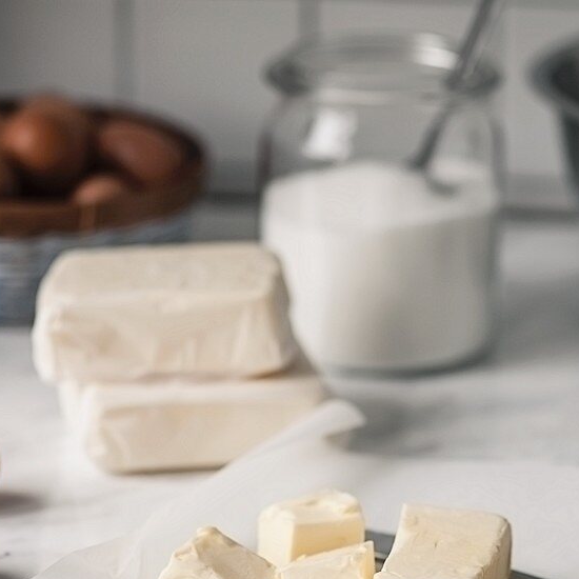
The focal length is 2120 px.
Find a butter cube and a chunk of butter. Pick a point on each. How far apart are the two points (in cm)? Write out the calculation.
Butter cube: at (162, 314), depth ~ 97.3 cm
Chunk of butter: at (185, 419), depth ~ 97.7 cm
Difference in the image plane ~ 4.9 cm
Depth difference = 97.7 - 97.3 = 0.4 cm
Distance = sqrt(difference in the image plane**2 + depth difference**2) = sqrt(4.9**2 + 0.4**2) = 4.9 cm
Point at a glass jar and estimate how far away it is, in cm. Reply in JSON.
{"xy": [381, 205], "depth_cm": 106.3}
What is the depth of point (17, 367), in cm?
109.5
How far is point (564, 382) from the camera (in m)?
1.101
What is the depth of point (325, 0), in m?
1.297
